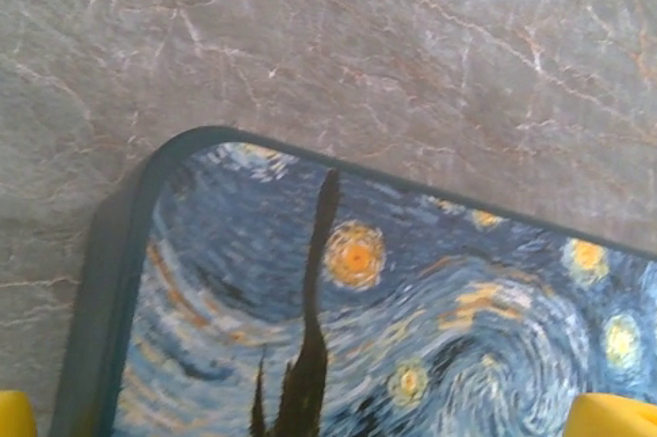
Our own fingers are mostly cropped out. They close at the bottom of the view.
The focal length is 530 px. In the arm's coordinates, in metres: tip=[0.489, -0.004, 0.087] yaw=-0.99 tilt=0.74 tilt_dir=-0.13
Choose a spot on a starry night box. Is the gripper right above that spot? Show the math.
Starry night box: pixel (327, 351)
Spot straight below the gripper: (298, 417)
Error right in the picture ≈ 0.004 m
Error up in the picture ≈ 0.012 m
Picture right, in the arm's axes = (cos(yaw), sin(yaw)) = (cos(-0.99), sin(-0.99)) = (0.549, -0.836)
Picture up, in the arm's axes = (-sin(yaw), cos(yaw)) = (0.836, 0.549)
Move = error right × picture right + error up × picture up = 0.004 × (0.549, -0.836) + 0.012 × (0.836, 0.549) = (0.012, 0.003) m
New position = tip + move = (0.489, -0.004) + (0.012, 0.003) = (0.501, -0.001) m
Length of the move = √(0.012² + 0.003²) = 0.012 m
Lined up (within 0.02 m)? 0.012 < 0.02, so yes
